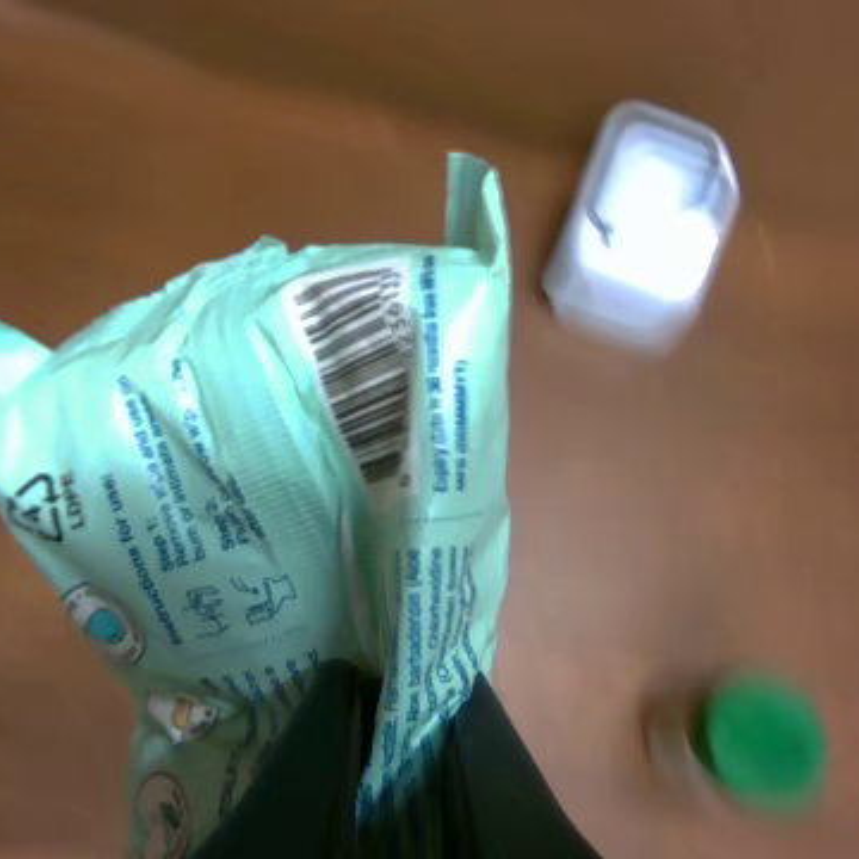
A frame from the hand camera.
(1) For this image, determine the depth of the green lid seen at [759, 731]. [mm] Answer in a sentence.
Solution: The range from the camera to the green lid seen at [759, 731] is 405 millimeters.
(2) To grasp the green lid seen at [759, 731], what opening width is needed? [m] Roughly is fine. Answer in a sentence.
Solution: To fit around the green lid seen at [759, 731], the fingers should spread 0.07 meters.
